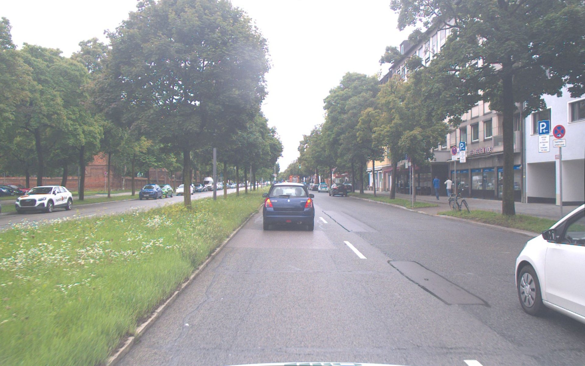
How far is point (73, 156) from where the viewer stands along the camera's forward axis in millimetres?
49364

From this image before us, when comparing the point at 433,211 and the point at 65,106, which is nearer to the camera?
the point at 433,211

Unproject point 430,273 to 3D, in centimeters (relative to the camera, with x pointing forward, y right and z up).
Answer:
(844, 229, -152)

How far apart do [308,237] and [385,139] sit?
20155mm

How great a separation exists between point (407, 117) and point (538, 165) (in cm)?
865

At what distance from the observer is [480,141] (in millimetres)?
37465

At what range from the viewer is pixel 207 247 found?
9206 millimetres

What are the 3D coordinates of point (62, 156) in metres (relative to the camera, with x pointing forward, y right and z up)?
(48.45, -23.18, 2.17)

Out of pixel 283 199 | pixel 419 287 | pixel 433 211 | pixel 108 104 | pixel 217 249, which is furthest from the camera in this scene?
pixel 433 211

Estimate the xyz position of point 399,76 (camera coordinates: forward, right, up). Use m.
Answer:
(38.33, 7.98, 7.69)

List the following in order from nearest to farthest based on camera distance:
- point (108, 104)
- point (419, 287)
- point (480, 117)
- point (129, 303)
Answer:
point (129, 303)
point (419, 287)
point (108, 104)
point (480, 117)

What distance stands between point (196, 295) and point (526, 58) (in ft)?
47.4

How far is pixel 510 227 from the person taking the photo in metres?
16.8

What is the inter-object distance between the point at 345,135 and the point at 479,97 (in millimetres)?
26337

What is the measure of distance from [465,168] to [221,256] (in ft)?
112

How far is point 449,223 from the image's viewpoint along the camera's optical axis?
19.6m

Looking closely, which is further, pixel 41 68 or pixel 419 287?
pixel 41 68

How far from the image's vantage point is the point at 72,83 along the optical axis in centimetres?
3588

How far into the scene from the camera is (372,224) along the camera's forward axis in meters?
18.4

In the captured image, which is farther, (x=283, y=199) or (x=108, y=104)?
(x=108, y=104)

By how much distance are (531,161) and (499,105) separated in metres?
11.2

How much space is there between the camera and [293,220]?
1497 cm

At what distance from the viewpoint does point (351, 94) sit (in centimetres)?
5305
